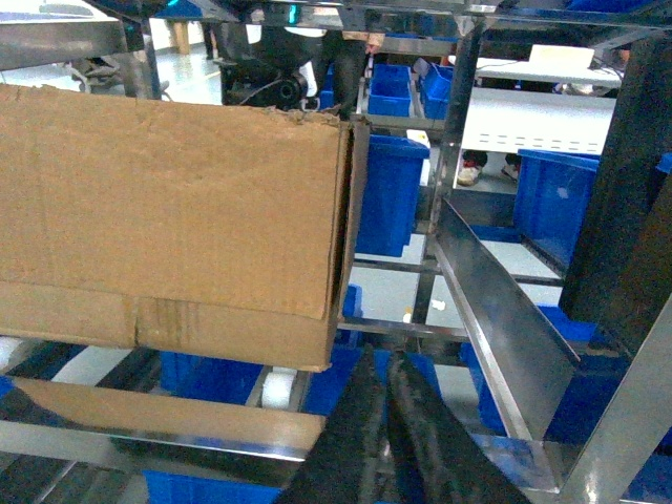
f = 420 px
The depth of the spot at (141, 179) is 29.2 centimeters.
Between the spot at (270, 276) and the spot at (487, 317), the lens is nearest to the spot at (270, 276).
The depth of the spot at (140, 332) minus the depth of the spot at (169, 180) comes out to 4.7 centimeters.
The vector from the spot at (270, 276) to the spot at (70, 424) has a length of 17.2 centimeters.
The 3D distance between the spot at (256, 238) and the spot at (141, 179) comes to 8.9 centimeters.
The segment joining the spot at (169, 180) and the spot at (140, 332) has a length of 13.0 centimeters.
